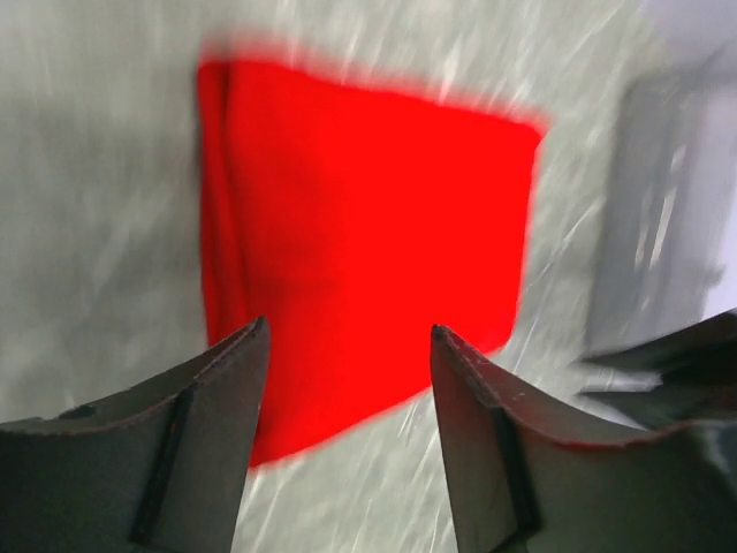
Prompt: How far is it from point (699, 298) over to point (111, 303) in mm?
Response: 847 millimetres

Prompt: How far is it from point (555, 173) over to point (71, 286) in mm?
Response: 423 millimetres

Prompt: How far is it from point (273, 398) over to point (95, 454) in mm?
Response: 182 millimetres

Prompt: In this picture, how far from the camera is point (555, 173) in mm?
Response: 449 millimetres

Prompt: Given 76 millimetres, is point (71, 286) nearer the camera than that? Reply YES or NO.
Response: NO

Prompt: From the camera's point of view, is point (111, 303) or point (95, 454) farther away?
Response: Point (111, 303)

